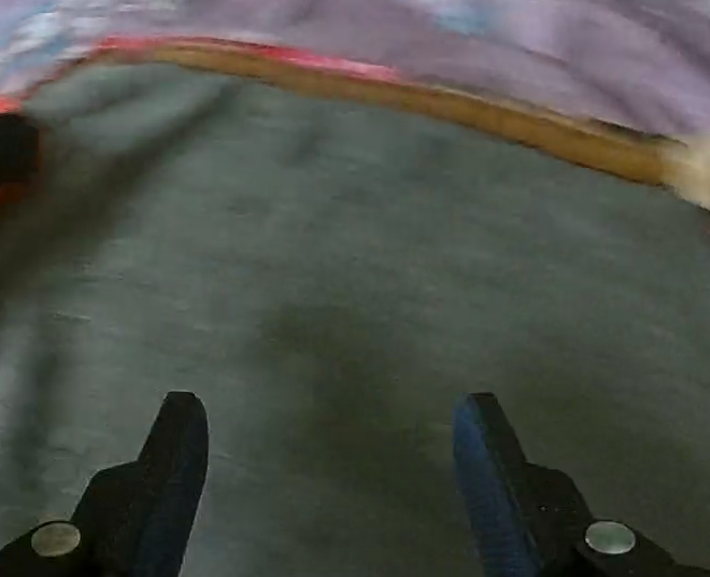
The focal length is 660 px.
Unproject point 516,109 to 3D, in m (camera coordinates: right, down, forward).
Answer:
(0.060, -0.065, 0.232)

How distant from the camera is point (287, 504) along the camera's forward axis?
16.4 centimetres

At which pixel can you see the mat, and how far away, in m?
(314, 296), 0.204 m

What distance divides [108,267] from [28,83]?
179 mm

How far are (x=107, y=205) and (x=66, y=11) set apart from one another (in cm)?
22.9

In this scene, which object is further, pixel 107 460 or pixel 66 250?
pixel 66 250

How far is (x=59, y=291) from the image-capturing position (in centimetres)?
22.0

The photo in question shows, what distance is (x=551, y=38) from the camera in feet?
0.858

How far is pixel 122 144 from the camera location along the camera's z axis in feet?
0.865

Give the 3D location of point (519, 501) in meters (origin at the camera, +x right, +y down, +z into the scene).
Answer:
(0.022, 0.029, 0.085)

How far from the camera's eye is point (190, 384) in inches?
7.50

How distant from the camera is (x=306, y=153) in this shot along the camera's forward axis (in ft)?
0.792

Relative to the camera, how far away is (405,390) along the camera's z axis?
0.180 meters

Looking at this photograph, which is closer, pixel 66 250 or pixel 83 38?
pixel 66 250

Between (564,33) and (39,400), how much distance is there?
24.8cm

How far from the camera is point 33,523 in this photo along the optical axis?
6.53 inches

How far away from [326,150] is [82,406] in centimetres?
12.5

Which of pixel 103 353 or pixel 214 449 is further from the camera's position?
pixel 103 353
